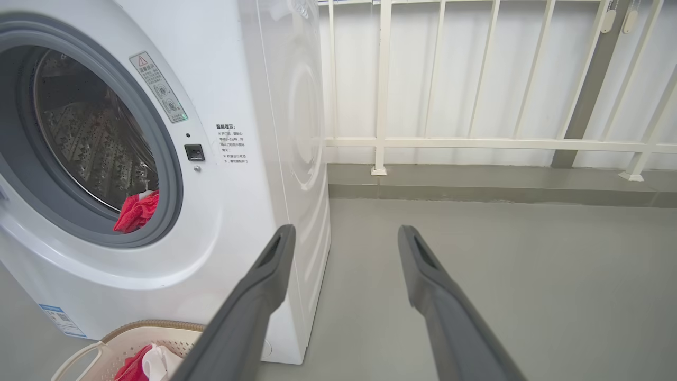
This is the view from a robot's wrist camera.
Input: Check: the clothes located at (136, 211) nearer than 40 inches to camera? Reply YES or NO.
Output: YES
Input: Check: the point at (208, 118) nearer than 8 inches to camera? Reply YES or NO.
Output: NO
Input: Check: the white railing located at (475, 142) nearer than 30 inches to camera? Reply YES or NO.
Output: NO
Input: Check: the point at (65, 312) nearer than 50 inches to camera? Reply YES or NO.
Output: YES
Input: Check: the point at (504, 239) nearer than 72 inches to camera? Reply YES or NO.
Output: YES
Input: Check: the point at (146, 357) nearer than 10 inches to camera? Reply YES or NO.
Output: NO
